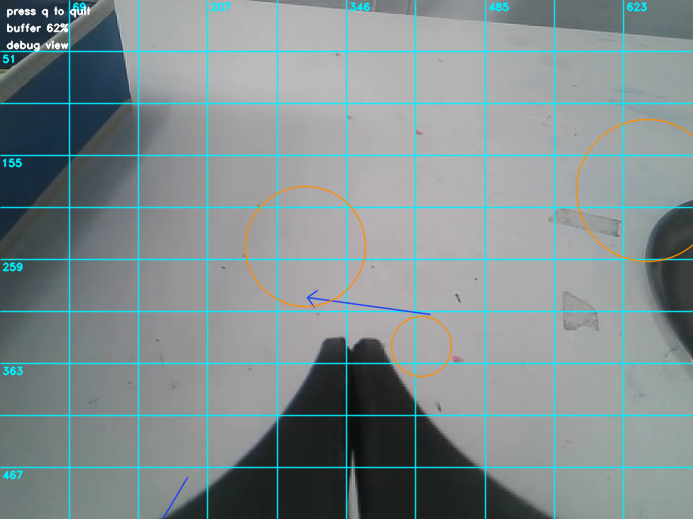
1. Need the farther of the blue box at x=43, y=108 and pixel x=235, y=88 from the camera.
pixel x=235, y=88
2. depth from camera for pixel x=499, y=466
roughly 0.242 metres
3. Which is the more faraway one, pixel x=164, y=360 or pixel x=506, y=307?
pixel x=506, y=307
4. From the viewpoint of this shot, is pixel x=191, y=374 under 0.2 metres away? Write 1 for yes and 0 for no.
0
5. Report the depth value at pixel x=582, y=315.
roughly 0.317 metres
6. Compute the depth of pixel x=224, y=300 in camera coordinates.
roughly 0.298 metres
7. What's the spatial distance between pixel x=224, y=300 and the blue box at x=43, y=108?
roughly 0.166 metres
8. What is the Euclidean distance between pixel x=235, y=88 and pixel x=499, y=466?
roughly 0.378 metres
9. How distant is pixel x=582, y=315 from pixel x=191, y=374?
roughly 0.223 metres
